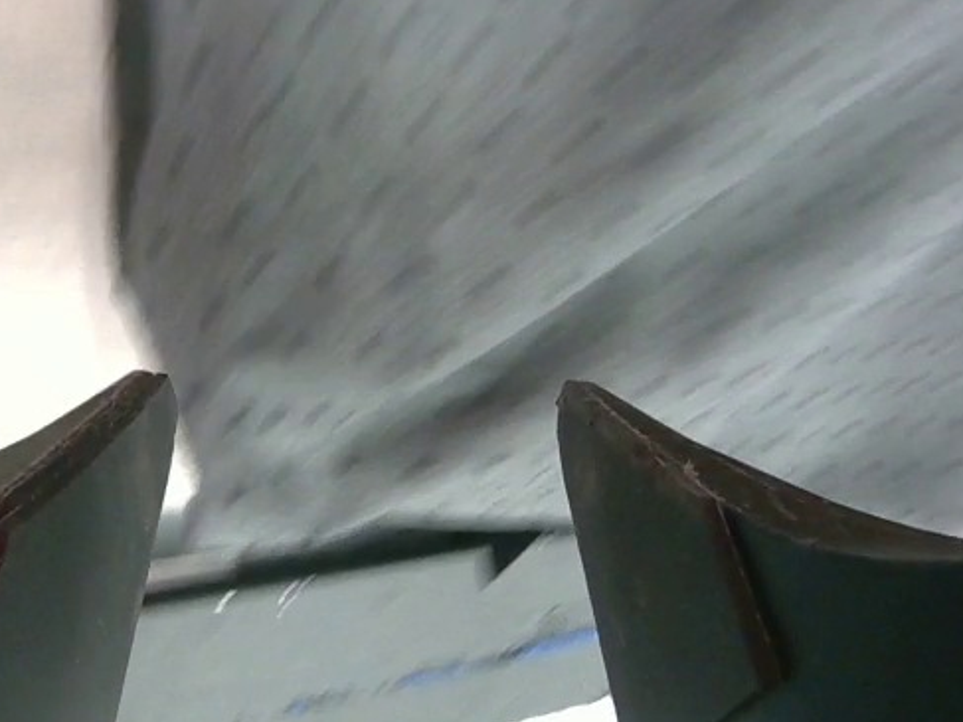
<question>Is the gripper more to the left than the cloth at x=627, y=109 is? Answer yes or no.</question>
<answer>yes</answer>
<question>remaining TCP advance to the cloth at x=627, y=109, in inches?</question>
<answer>approximately 4.6 inches</answer>
